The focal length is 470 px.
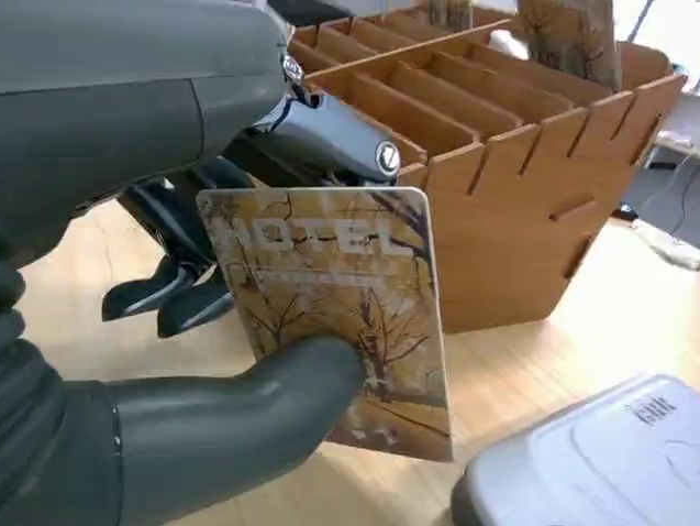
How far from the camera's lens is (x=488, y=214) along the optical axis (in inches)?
7.97

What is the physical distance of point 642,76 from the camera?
0.732ft

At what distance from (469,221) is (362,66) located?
3.87 inches

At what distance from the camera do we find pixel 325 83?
0.760 feet

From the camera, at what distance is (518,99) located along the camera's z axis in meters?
0.208

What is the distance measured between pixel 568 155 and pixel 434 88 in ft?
0.222

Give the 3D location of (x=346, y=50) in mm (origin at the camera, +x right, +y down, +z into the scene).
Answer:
(-2, -122, 269)

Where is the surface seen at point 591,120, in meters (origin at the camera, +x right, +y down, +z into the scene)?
(0.102, -0.060, 0.197)

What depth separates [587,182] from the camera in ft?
0.735

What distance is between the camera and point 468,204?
0.631 ft

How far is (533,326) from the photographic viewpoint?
28.6 cm

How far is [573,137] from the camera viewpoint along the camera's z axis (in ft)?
0.650

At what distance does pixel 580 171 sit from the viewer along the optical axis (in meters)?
0.215

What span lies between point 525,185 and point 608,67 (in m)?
0.066

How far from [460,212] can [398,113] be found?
0.056 m

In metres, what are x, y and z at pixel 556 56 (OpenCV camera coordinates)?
(0.102, -0.102, 0.231)
